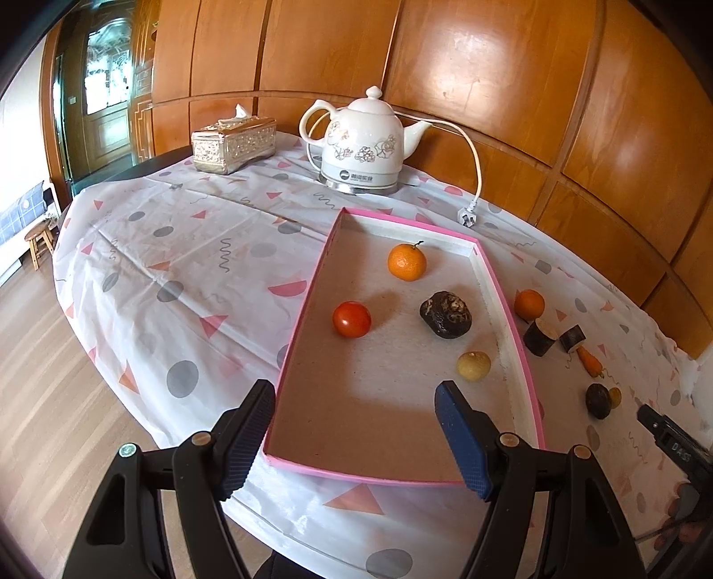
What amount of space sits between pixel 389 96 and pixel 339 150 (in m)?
0.210

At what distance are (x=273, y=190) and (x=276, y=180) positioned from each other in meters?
0.045

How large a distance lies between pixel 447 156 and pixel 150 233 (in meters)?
0.541

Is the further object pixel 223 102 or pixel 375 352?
pixel 223 102

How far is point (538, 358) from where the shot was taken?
0.243 metres

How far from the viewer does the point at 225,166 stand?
1.458 ft

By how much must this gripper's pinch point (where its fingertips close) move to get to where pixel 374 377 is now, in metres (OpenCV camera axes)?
(0.016, 0.016, 0.068)

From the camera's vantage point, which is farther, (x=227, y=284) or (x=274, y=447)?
(x=227, y=284)

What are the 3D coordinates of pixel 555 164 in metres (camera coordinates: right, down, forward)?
(0.387, -0.279, 0.363)

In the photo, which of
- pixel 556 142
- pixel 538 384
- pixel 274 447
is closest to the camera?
pixel 274 447

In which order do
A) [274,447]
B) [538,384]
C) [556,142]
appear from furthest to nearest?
[556,142] → [538,384] → [274,447]

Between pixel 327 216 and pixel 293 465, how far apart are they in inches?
12.60

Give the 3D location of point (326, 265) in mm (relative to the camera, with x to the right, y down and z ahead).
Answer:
(-27, -44, 269)

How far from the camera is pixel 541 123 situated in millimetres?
327

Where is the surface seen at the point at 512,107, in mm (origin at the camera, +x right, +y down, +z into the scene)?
(294, -375, 337)

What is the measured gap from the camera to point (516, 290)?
0.323m

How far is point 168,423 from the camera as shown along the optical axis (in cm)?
15.9

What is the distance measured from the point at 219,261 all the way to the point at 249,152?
0.357 metres

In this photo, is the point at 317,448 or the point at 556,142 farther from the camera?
the point at 556,142

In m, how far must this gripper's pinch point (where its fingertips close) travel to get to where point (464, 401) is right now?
0.056

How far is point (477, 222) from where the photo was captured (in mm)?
451

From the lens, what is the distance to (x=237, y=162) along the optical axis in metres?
0.465

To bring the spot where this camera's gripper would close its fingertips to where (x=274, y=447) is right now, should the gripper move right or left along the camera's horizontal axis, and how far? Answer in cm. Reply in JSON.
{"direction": "left", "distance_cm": 4.9}

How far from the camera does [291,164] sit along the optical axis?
0.505 m

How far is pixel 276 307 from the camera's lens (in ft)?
0.771

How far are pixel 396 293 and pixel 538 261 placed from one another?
0.283m

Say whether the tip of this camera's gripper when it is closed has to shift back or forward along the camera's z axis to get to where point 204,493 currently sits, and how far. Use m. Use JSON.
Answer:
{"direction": "back", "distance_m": 0.082}
